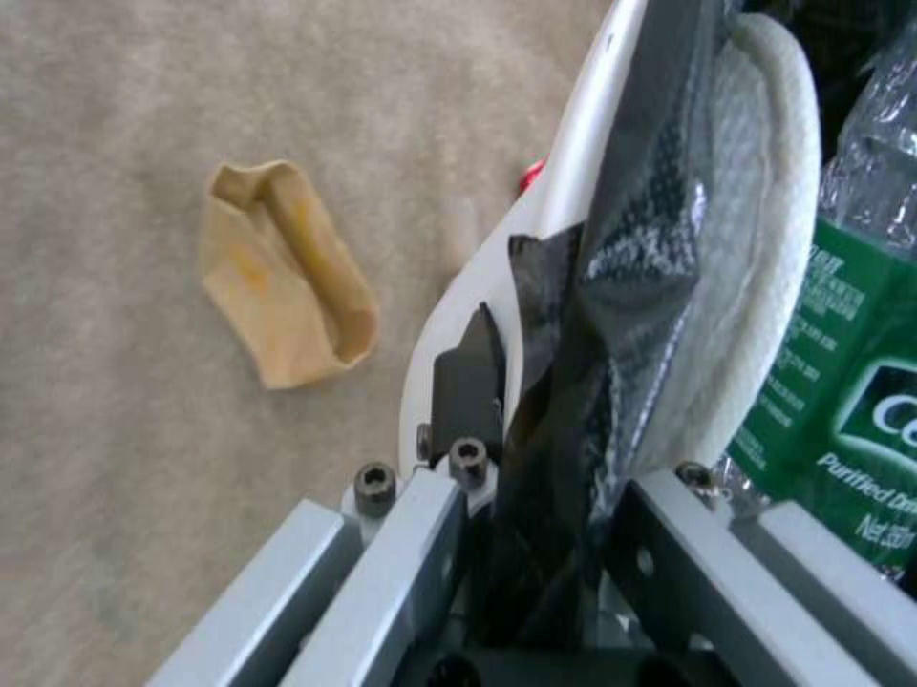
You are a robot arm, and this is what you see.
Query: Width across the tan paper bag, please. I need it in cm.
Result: 13.0cm
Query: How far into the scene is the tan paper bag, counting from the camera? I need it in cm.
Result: 43.7cm
